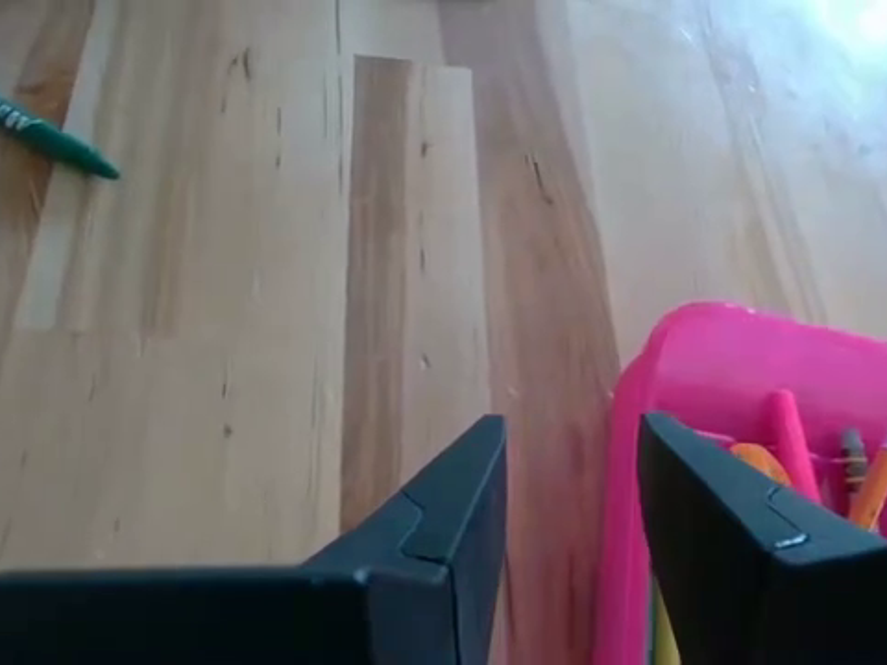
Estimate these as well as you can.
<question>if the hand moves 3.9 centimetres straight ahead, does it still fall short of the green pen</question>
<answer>Yes.</answer>
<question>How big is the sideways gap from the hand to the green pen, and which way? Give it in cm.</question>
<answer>Best guess: 15.3 centimetres left.</answer>
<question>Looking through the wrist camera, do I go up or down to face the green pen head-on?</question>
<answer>It has to go up to point at the green pen.</answer>
